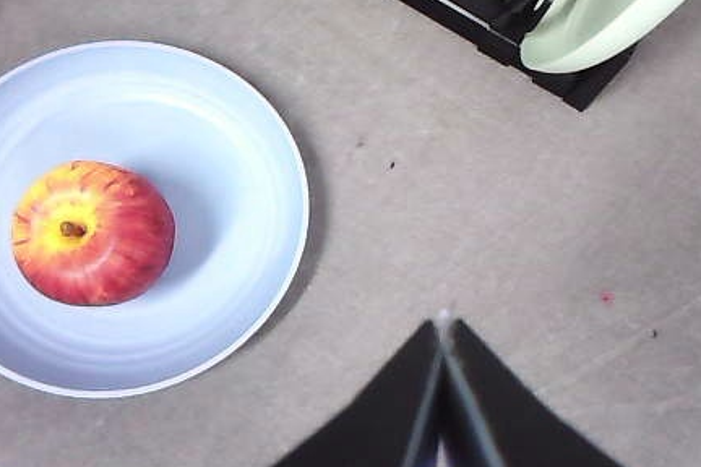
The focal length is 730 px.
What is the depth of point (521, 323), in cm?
45.0
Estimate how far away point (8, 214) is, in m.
0.410
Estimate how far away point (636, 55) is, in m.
0.519
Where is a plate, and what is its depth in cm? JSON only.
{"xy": [150, 109], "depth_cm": 44.3}
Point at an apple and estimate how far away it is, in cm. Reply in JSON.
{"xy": [93, 227], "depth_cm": 35.5}
